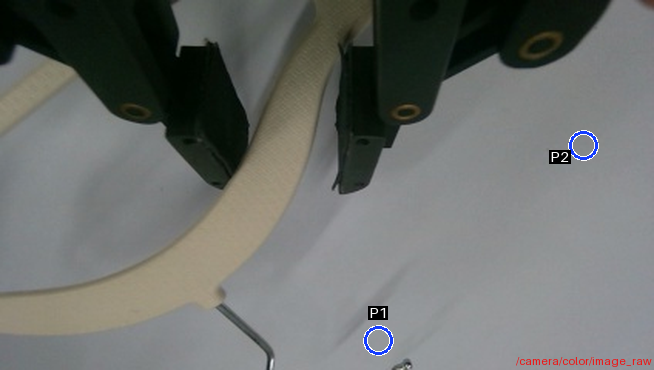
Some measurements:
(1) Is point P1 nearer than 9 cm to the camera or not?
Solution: no
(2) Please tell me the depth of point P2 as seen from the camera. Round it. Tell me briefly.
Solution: 11 cm.
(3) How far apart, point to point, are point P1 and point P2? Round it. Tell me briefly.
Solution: Best guess: 12 cm.
